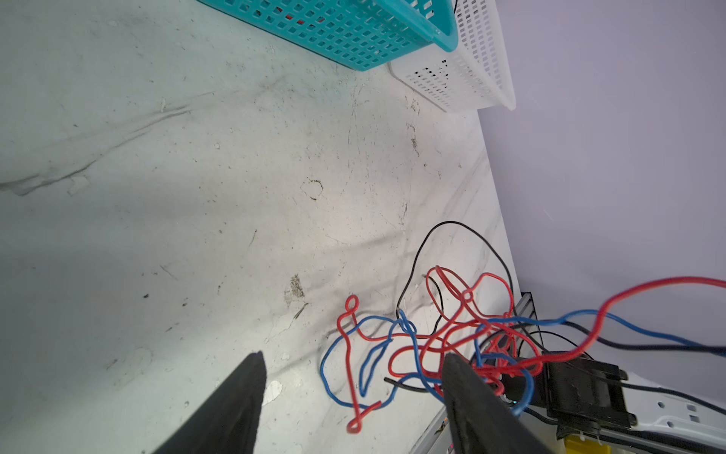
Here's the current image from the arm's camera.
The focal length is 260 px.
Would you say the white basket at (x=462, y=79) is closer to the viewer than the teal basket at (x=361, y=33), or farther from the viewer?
farther
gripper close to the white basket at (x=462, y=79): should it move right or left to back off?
left
